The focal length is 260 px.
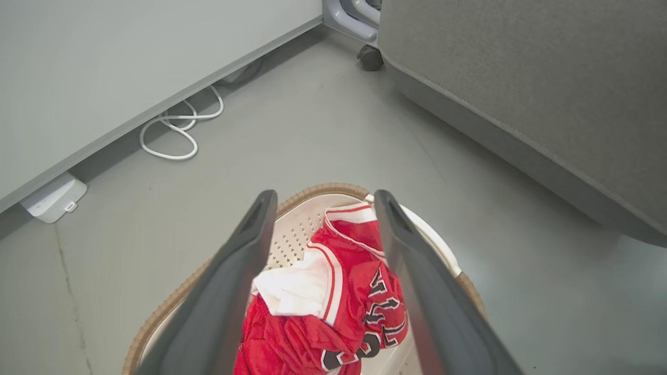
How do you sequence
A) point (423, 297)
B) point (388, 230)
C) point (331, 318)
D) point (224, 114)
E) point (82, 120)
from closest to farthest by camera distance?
1. point (423, 297)
2. point (388, 230)
3. point (331, 318)
4. point (82, 120)
5. point (224, 114)

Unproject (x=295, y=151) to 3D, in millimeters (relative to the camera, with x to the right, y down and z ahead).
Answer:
(-77, -56, 511)

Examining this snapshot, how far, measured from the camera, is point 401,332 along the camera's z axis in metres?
0.28

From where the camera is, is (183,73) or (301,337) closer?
(301,337)

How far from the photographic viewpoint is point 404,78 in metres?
0.47

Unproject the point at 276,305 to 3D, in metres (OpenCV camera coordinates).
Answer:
(-0.060, 0.136, 0.269)

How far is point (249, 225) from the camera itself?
0.09 meters

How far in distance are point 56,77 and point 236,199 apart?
321 mm

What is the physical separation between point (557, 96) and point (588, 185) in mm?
131

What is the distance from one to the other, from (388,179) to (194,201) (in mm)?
361

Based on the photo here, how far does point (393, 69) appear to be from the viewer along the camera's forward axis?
1.537 feet

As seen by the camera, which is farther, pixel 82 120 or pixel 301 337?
pixel 82 120

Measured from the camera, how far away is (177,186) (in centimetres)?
48.1

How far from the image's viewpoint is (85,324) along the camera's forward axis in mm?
364

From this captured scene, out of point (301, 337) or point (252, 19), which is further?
point (252, 19)

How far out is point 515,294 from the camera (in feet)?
1.17

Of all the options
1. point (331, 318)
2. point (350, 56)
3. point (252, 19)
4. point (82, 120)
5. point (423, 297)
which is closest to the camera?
point (423, 297)

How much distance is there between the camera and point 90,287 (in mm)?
391

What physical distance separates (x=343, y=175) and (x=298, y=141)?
12.3 cm

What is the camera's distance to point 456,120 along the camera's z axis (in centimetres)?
44.4

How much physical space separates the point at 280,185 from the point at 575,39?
1.447 ft

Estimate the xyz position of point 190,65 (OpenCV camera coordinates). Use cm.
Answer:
(-27.6, -22.0, 48.3)
